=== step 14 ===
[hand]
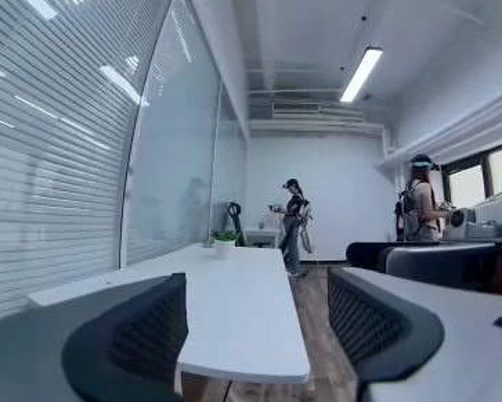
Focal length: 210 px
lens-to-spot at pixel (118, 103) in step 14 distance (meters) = 0.64
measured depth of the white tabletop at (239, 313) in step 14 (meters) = 0.48
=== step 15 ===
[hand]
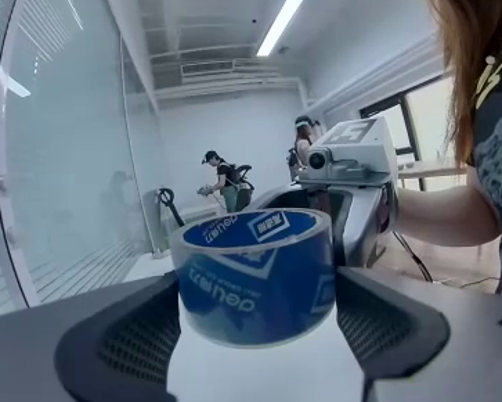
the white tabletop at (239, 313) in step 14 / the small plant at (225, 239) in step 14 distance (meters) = 0.59
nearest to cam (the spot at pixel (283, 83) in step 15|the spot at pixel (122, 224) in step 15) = spot at pixel (122, 224) in step 15
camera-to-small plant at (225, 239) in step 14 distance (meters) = 1.06
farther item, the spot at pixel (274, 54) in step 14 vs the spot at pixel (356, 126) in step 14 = spot at pixel (356, 126) in step 14
